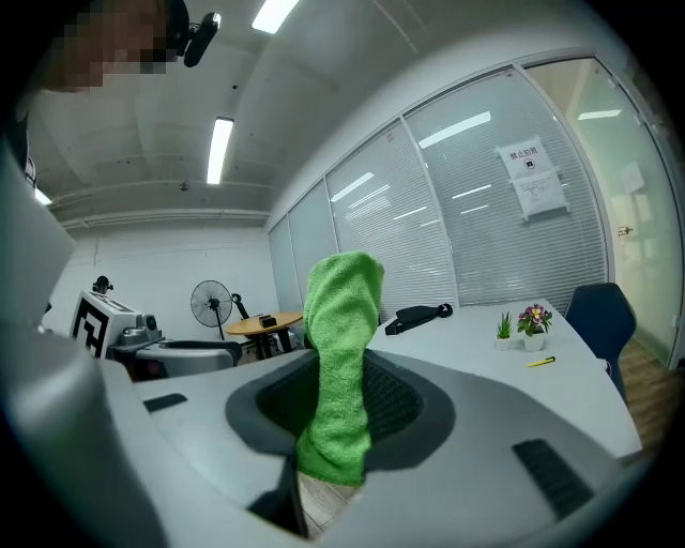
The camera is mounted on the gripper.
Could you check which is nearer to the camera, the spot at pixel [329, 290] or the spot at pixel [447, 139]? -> spot at pixel [329, 290]
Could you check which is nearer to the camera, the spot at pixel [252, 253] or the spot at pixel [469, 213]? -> spot at pixel [469, 213]
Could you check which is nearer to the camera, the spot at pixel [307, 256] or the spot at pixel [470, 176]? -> spot at pixel [470, 176]
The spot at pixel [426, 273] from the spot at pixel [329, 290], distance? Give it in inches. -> 47.3
